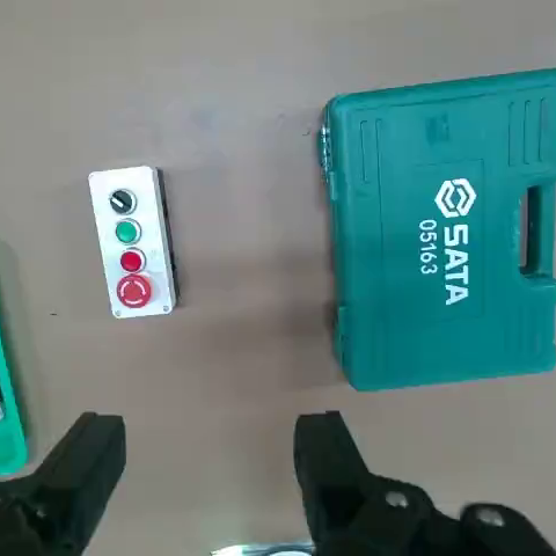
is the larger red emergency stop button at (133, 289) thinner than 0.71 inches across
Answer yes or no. no
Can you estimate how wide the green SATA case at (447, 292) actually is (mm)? About 260 millimeters.
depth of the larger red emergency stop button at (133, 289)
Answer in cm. Estimated at 49.8 centimeters.
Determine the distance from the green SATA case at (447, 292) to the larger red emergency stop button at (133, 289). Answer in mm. I get 357 millimeters.
